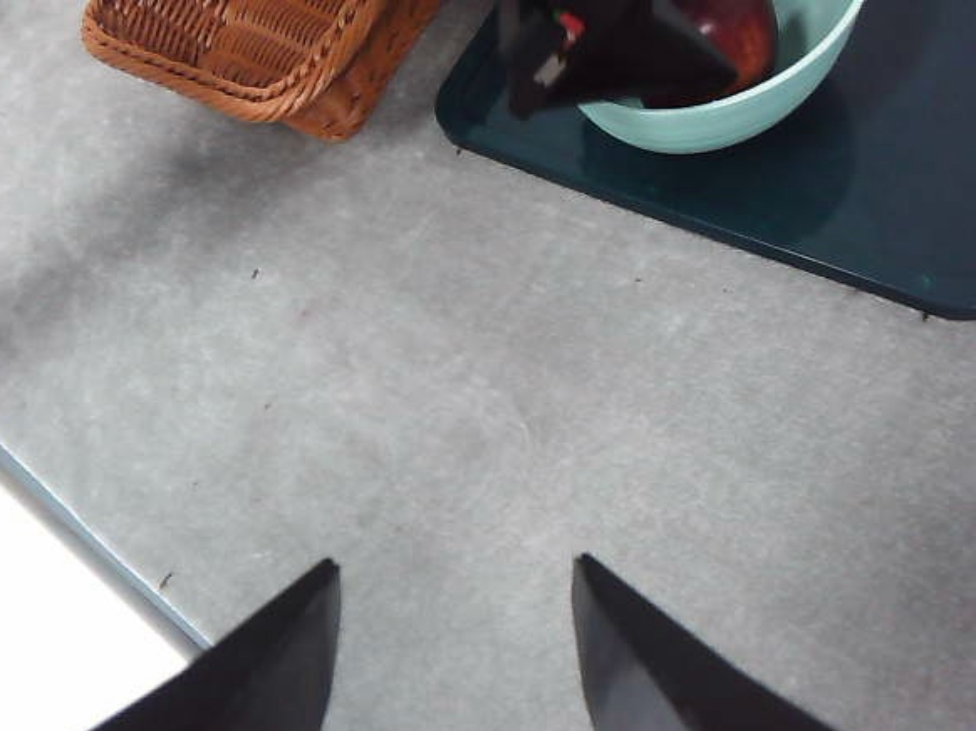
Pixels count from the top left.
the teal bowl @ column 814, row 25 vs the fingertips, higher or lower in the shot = higher
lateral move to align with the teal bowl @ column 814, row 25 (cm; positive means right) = +14.0
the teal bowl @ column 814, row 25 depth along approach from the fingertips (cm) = 22.4
